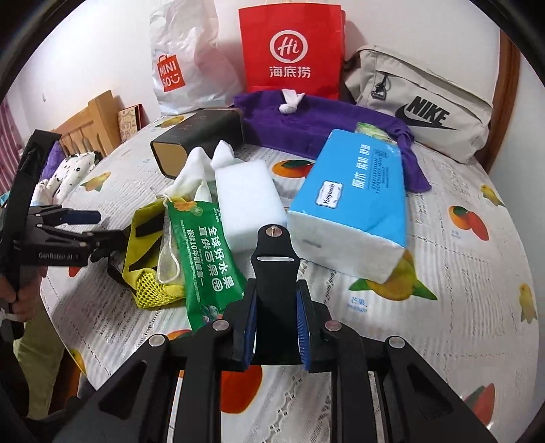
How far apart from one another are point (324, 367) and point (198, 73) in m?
0.54

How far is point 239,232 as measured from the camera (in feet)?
0.51

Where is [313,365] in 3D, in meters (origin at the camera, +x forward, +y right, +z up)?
(0.062, 0.013, -0.047)

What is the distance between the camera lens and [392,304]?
147mm

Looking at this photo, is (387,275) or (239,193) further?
(239,193)

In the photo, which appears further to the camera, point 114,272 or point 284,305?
point 114,272

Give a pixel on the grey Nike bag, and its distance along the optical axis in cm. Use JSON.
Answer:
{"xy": [419, 102], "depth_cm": 28.3}

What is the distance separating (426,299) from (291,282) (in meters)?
0.14

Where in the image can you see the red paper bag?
(290, 48)

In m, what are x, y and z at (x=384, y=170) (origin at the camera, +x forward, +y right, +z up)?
(0.165, 0.096, 0.055)

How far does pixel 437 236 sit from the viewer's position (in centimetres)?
18.8

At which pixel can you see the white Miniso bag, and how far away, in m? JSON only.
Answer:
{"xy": [184, 68], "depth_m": 0.333}

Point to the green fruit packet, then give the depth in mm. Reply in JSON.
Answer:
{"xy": [204, 259], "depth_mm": 152}

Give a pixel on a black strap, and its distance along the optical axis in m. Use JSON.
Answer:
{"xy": [273, 259], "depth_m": 0.115}

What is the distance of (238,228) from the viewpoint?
6.15 inches

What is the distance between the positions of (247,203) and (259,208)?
11 millimetres

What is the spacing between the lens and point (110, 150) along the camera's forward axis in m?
0.72

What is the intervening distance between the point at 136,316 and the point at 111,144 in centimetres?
97.6

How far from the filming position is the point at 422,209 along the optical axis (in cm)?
21.5

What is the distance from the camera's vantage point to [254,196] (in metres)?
0.17

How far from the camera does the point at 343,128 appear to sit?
1.107ft

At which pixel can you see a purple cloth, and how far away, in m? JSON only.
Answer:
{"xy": [327, 119], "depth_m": 0.370}

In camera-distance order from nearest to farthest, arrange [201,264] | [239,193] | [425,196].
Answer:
[201,264], [239,193], [425,196]
